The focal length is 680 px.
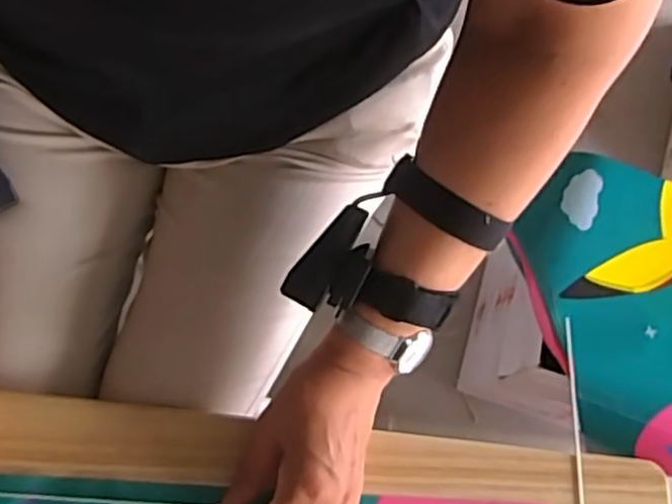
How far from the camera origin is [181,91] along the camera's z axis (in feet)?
1.230

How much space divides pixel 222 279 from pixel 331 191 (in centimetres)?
10.0

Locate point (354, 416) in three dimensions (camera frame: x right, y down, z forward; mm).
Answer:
(9, 104, 428)

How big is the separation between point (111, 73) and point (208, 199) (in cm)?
14.5

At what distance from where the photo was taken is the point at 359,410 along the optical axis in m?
0.432

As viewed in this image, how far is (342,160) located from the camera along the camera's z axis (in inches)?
19.03

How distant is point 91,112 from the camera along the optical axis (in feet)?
1.402

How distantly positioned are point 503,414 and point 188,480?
0.676 m

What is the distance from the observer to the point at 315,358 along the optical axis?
0.429 meters

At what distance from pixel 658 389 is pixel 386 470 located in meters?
0.437

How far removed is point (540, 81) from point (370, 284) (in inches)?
5.60

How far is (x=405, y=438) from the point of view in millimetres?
486

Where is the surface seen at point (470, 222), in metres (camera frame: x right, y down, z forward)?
(0.072, -0.015, 0.400)

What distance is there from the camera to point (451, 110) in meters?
0.411

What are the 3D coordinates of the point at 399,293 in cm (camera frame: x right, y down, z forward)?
(3.4, 2.5, 40.9)

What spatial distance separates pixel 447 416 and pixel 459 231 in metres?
0.677

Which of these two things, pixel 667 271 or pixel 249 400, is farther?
pixel 667 271

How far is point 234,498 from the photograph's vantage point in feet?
1.458

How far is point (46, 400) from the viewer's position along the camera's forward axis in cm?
45.5
